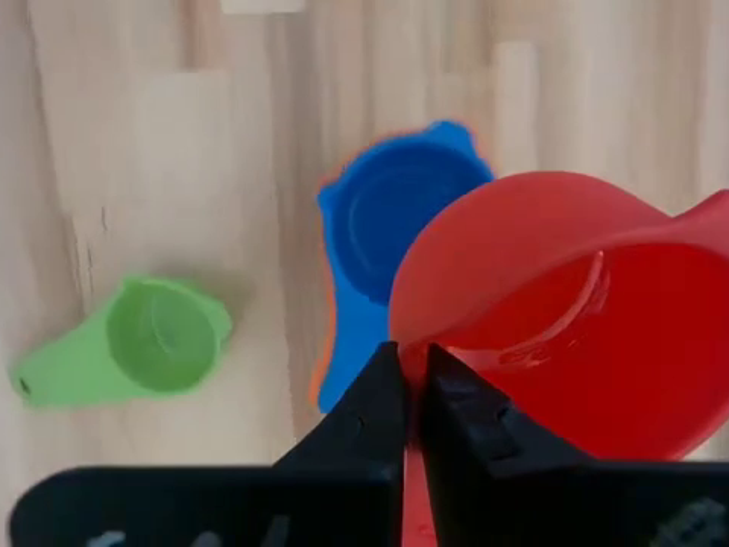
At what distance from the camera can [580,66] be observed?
259 millimetres

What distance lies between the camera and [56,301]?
0.870 ft

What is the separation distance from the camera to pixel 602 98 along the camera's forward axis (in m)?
0.263

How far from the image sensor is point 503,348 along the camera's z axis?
142 millimetres

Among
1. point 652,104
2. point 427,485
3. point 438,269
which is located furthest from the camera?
point 652,104

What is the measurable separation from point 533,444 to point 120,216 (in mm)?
252

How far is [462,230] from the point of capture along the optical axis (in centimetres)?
11.3

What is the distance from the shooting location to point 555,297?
13.8cm

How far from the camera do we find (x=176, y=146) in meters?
0.254

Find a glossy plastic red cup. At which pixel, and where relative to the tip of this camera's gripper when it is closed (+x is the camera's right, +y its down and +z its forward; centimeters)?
(597,335), offset (5.4, -0.2, 2.7)

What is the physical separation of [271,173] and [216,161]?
0.029 meters

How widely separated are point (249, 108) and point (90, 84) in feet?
0.263

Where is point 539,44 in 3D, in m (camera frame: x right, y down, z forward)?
(0.092, -0.119, 0.256)

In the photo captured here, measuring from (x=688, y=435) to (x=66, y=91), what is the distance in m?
0.294

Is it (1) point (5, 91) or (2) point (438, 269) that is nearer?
(2) point (438, 269)

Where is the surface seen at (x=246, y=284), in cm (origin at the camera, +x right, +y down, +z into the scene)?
(-6.4, 0.6, 26.9)

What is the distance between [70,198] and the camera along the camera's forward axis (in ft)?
0.839

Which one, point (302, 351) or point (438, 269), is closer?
point (438, 269)
